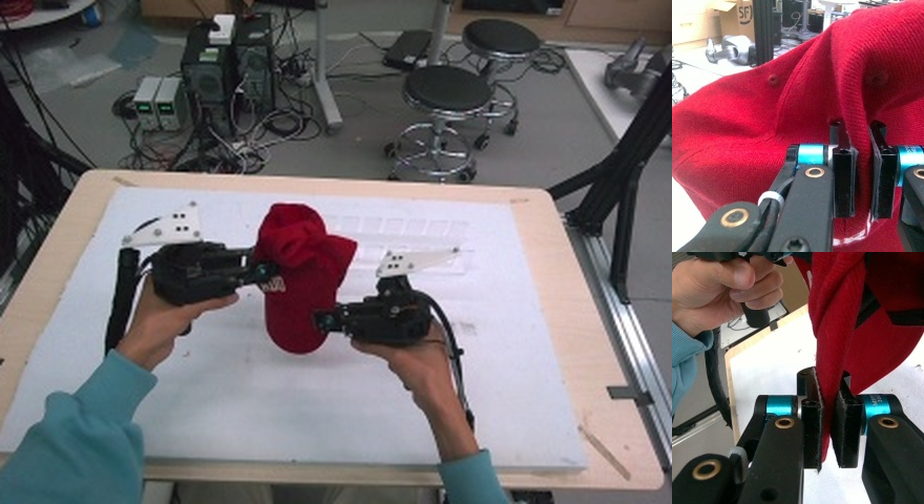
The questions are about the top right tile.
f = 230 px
the surface at column 769, row 41 depth (from camera) (cm): 152
the cap at column 769, row 121 range from camera (cm): 13
depth to the surface at column 767, row 126 (cm): 13
the surface at column 681, row 230 depth estimate (cm): 29
the surface at column 808, row 74 ↔ the cap at column 769, row 121 distance (cm): 4
3D distance between the surface at column 694, row 121 and the surface at column 782, row 46 (cm): 308
camera-nearest of the surface at column 808, row 74 and the surface at column 694, row 121: surface at column 808, row 74
the surface at column 846, row 154 depth (from camera) (cm): 8
